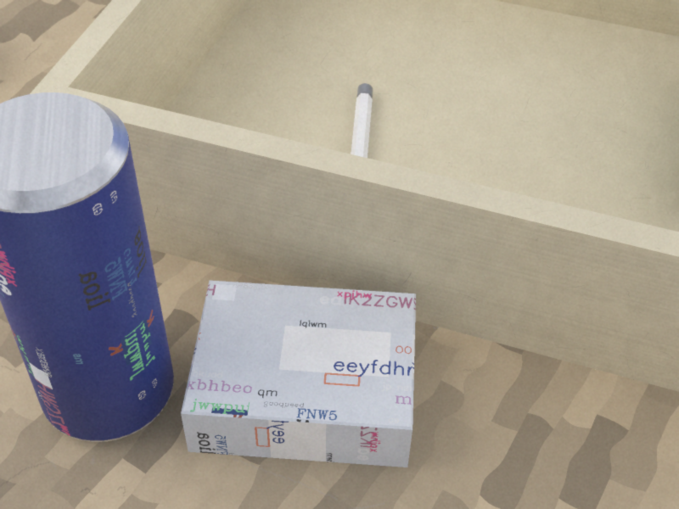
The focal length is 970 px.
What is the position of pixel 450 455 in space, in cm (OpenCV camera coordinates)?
(4.3, 7.8, 37.6)

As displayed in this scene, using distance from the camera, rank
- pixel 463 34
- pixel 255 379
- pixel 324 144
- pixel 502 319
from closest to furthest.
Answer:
pixel 255 379
pixel 502 319
pixel 324 144
pixel 463 34

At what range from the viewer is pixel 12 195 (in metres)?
0.279

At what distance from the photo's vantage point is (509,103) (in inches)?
20.31

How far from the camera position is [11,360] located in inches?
15.85

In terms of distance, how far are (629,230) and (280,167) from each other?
13.3 cm

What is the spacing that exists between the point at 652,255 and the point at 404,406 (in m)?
0.105

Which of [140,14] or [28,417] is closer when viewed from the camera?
[28,417]

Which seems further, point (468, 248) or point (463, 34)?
point (463, 34)

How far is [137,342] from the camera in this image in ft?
1.126

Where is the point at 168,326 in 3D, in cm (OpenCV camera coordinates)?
(-7.3, 3.1, 41.6)

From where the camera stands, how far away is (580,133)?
0.500 meters

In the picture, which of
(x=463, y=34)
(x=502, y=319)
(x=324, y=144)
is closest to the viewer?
(x=502, y=319)

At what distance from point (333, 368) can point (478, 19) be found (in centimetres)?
28.0

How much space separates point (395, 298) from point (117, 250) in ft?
0.415

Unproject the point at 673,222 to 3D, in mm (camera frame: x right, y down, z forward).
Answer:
(157, -15, 458)

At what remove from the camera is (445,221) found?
0.372 m

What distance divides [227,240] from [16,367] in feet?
0.334

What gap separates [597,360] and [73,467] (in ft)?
0.698

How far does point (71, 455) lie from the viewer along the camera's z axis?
0.373 metres

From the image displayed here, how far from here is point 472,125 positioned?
1.651 feet

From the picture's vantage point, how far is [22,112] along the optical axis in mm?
303
